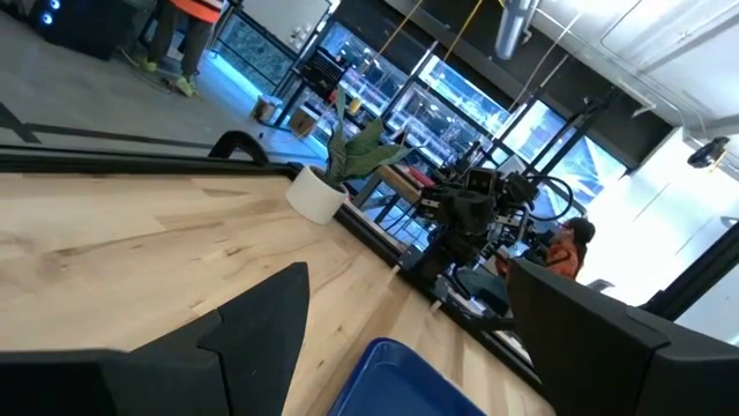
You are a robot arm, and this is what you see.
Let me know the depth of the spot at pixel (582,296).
79 mm

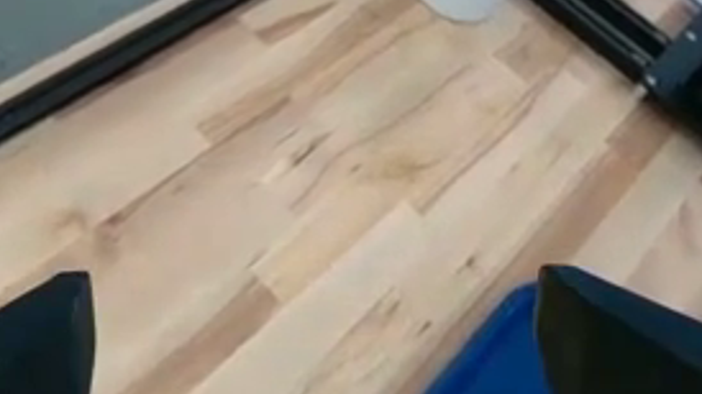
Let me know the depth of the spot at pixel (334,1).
798 mm

